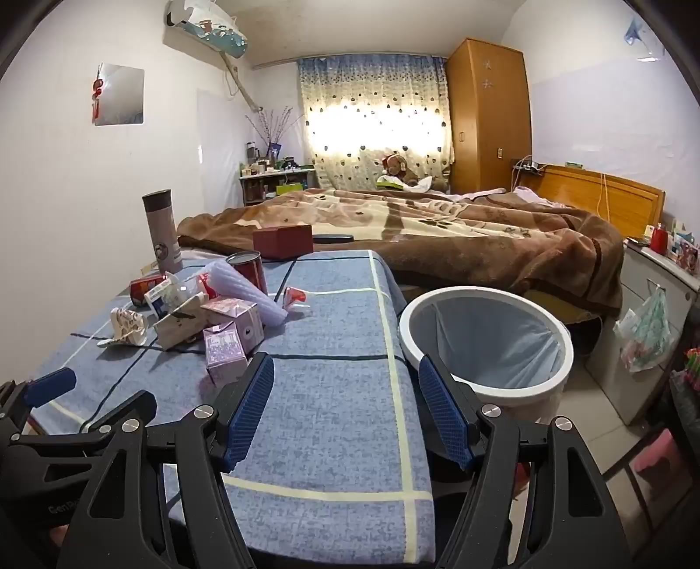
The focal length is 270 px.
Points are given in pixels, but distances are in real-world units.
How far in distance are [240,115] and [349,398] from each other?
2877mm

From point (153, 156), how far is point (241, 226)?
0.98 metres

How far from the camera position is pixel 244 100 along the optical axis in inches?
85.36

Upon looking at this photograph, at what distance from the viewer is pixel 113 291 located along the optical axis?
3.321 feet

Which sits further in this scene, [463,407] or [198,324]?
[198,324]

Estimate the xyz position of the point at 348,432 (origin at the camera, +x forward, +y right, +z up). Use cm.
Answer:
(19.6, 0.4, -11.4)

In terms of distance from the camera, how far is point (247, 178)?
2343 mm

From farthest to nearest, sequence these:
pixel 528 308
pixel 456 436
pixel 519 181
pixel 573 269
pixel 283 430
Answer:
pixel 519 181 → pixel 573 269 → pixel 528 308 → pixel 283 430 → pixel 456 436

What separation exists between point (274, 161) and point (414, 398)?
2.85 meters

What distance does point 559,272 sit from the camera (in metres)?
0.66

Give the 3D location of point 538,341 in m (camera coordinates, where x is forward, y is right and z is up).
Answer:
(0.313, 0.284, -0.075)

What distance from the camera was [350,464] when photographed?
0.17m

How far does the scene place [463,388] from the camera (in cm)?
8.5

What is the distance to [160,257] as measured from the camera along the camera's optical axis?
523mm

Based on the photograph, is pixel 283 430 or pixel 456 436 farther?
pixel 283 430

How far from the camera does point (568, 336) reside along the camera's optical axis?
0.26 metres

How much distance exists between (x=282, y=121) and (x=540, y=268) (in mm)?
2771

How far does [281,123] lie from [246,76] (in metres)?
0.72

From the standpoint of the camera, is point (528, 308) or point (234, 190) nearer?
point (528, 308)

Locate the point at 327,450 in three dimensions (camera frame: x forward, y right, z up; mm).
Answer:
(180, -12, -122)

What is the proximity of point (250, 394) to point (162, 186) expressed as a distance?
181.2 cm

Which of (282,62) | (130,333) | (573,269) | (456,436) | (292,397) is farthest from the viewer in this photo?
(282,62)

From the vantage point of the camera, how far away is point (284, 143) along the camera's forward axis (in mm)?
2536
